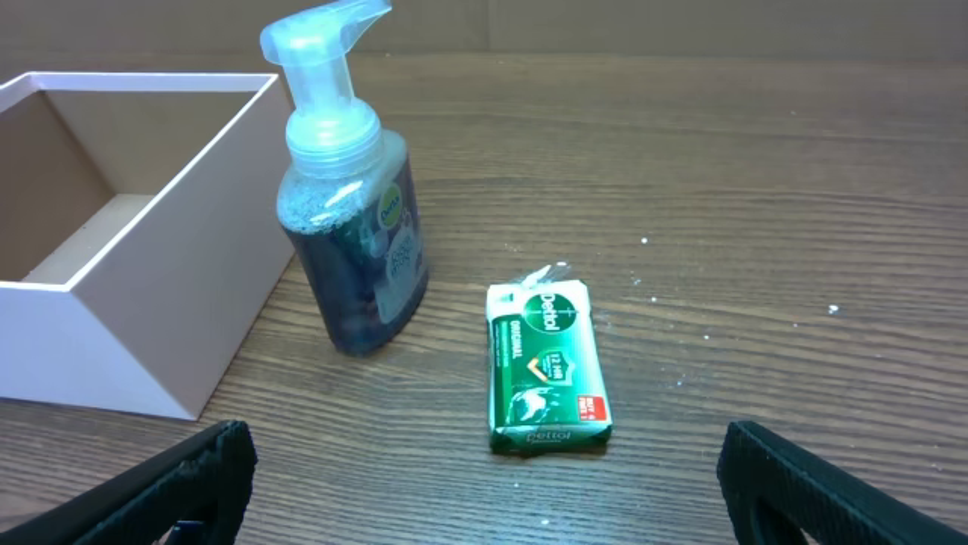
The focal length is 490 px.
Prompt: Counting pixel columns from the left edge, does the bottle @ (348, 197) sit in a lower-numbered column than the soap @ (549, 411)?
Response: yes

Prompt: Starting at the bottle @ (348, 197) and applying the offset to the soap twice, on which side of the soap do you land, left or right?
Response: right

